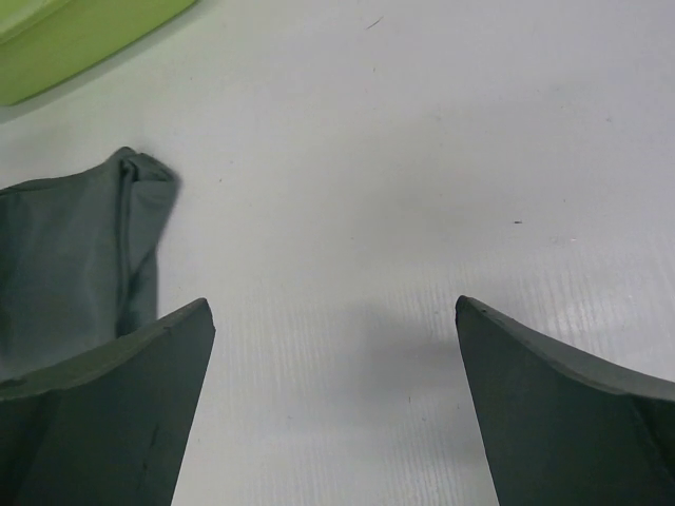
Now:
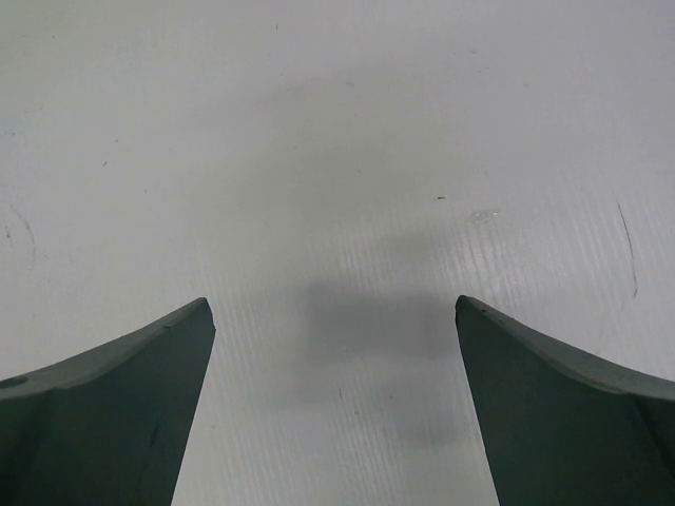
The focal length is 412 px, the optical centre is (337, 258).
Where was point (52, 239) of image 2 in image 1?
[171, 242]
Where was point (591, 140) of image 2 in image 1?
out of view
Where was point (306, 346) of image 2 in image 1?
[380, 352]
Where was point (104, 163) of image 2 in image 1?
[219, 181]
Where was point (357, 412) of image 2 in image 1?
[424, 419]
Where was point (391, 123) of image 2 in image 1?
[473, 153]
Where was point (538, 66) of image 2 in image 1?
[622, 102]
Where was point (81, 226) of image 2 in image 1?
[195, 232]
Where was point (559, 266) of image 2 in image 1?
[639, 294]
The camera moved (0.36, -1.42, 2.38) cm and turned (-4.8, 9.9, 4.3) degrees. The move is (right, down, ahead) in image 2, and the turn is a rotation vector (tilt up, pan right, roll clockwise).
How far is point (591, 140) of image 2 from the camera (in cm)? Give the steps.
Match in image 1: out of view, so can't triangulate
Depth by eye ≈ 21.2 cm
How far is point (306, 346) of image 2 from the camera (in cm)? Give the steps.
Match in image 1: (380, 352)
Lens distortion: small
Corrected for the turn = (380, 352) rotated by (4.8, -9.9, -4.3) degrees = (314, 315)
Shift in y = 315 - 346 = -31 px
Pixels from centre = 315 - 258 = 57 px
Depth = (focal length × move down - pixels from centre × move ahead) / shift = (412 × (-1.42) - 57 × 2.38) / (-31) = (-585.04 - 135.66) / (-31) = -720.7 / (-31) = 23.2 cm
